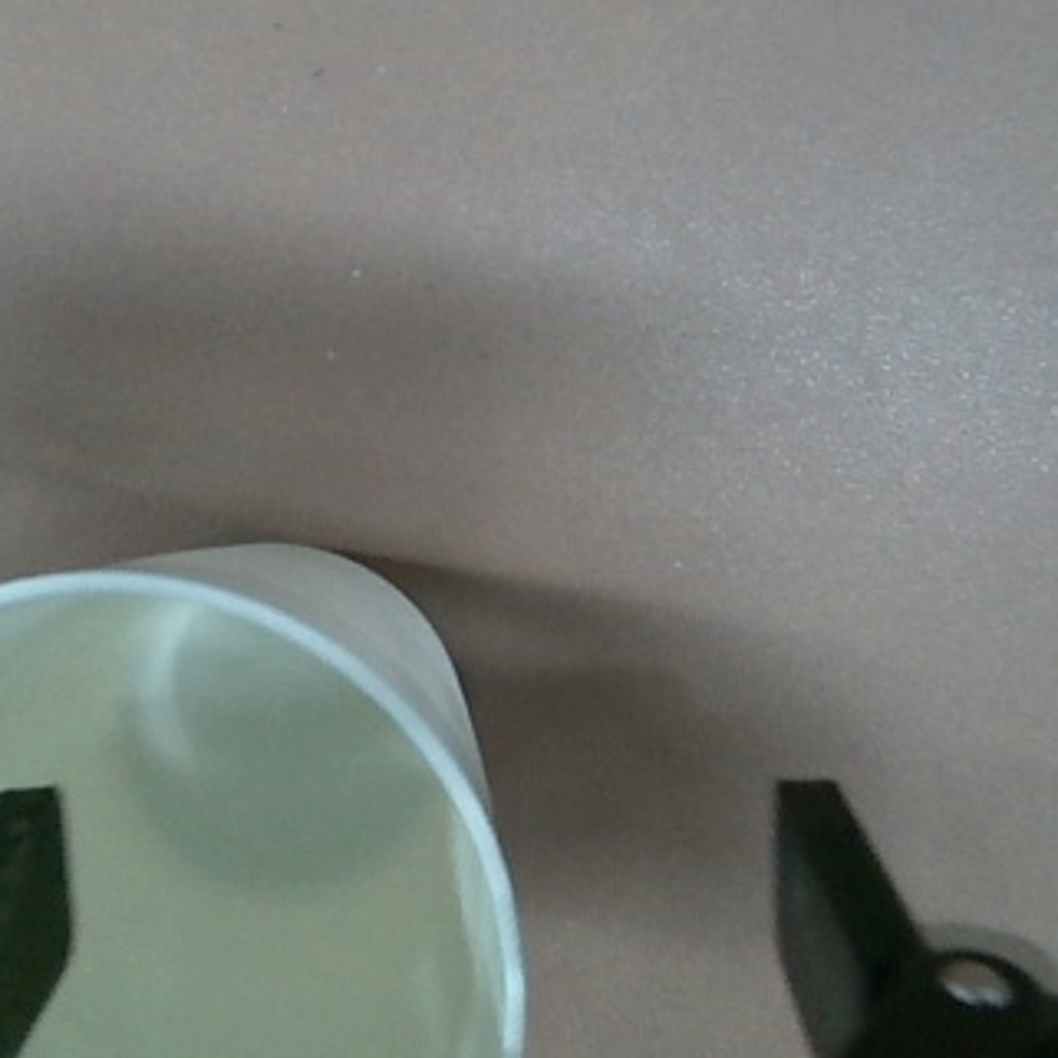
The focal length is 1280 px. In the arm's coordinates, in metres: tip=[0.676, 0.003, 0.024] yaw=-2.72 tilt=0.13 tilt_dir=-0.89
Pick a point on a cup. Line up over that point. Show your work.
Cup: pixel (245, 716)
Going straight down, the gripper lands at: (436, 752)
Error right in the image ≈ -0.028 m
Error up in the image ≈ 0.005 m
Image right, in the arm's axes = (cos(yaw), sin(yaw)) = (cos(-2.72), sin(-2.72)) = (-0.912, -0.409)
Image up, in the arm's axes = (-sin(yaw), cos(yaw)) = (0.409, -0.912)
Move = error right × image right + error up × image up = -0.028 × (-0.912, -0.409) + 0.005 × (0.409, -0.912) = (0.028, 0.007) m
New position = tip + move = (0.676, 0.003) + (0.028, 0.007) = (0.704, 0.010) m
Length of the move = √(0.028² + 0.007²) = 0.029 m
Already lined up (within 0.02 m)? 0.029 ≥ 0.02, so no
